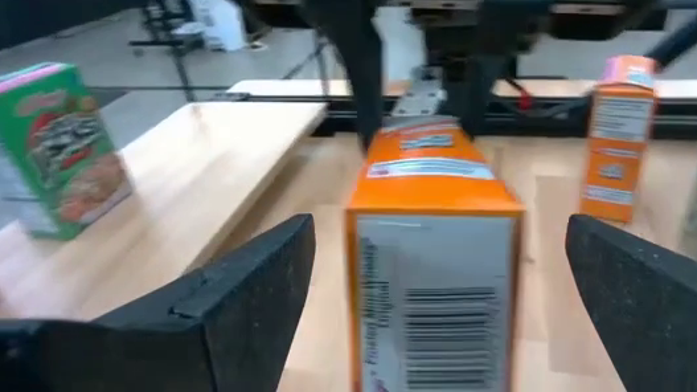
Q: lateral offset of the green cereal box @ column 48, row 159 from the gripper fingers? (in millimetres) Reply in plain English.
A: Relative to the jaws, the side-to-side position of the green cereal box @ column 48, row 159 is 275 millimetres to the left.
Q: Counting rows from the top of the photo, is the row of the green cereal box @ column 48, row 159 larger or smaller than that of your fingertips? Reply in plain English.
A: The row number is smaller for the green cereal box @ column 48, row 159.
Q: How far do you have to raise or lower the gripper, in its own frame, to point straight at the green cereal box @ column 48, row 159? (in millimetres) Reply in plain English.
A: For the arm to point straight at the green cereal box @ column 48, row 159, its up/down shift in the tool frame is 54 millimetres down.
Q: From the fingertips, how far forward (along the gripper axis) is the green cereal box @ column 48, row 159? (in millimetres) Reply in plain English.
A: The approach-axis offset between the TCP and the green cereal box @ column 48, row 159 is 199 millimetres.
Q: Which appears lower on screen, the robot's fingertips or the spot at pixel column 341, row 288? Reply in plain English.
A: In the camera image, the spot at pixel column 341, row 288 appears lower than the robot's fingertips.
